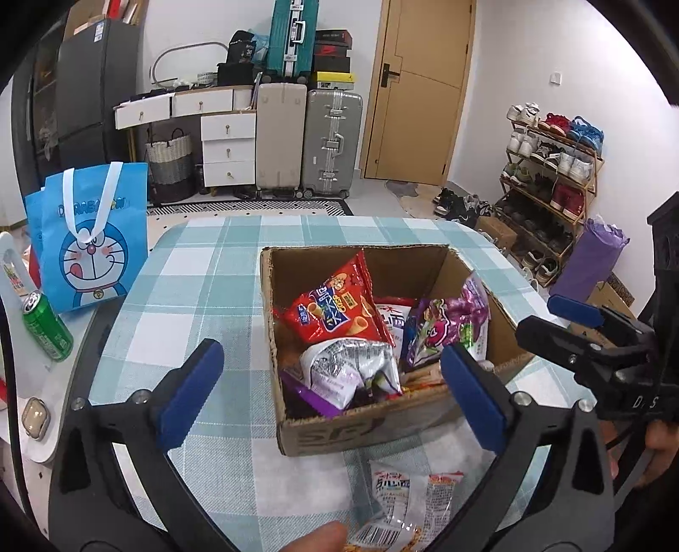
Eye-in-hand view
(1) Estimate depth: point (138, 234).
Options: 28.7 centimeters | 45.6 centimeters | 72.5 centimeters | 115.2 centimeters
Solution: 45.6 centimeters
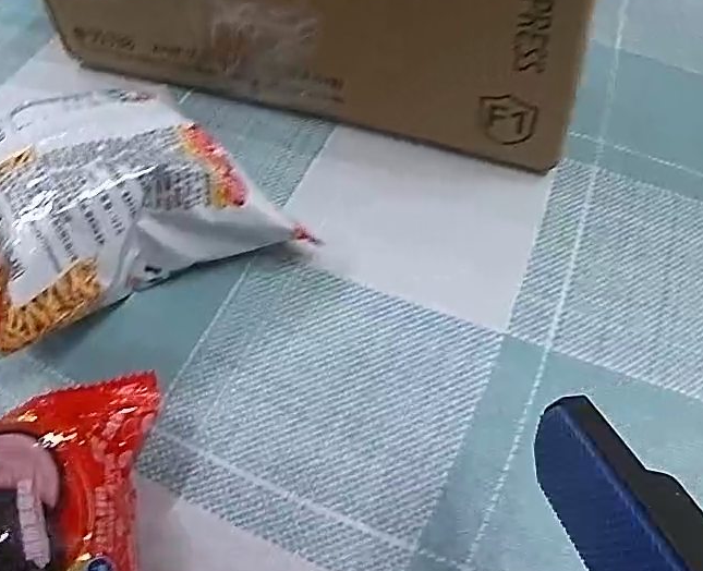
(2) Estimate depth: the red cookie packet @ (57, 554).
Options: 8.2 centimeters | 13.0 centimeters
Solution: 13.0 centimeters
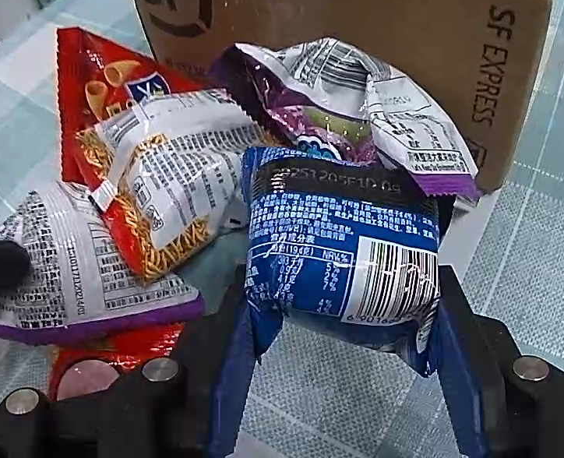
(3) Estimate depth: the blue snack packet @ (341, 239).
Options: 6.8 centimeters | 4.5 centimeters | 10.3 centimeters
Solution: 10.3 centimeters
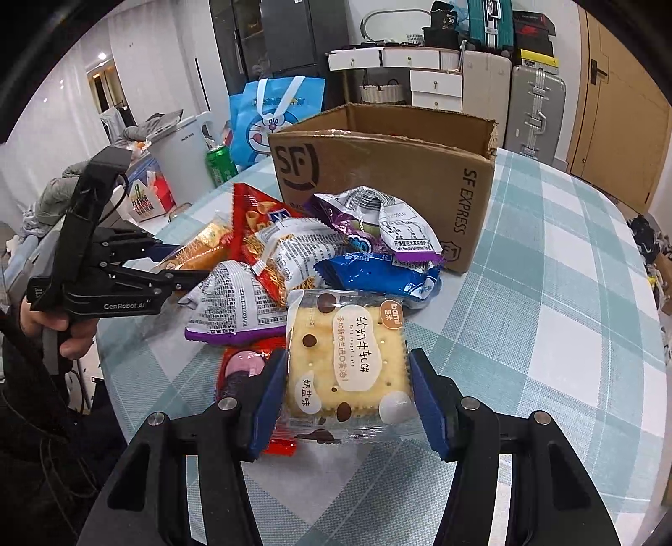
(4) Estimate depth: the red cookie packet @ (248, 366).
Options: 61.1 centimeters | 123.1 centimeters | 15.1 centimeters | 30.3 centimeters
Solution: 15.1 centimeters
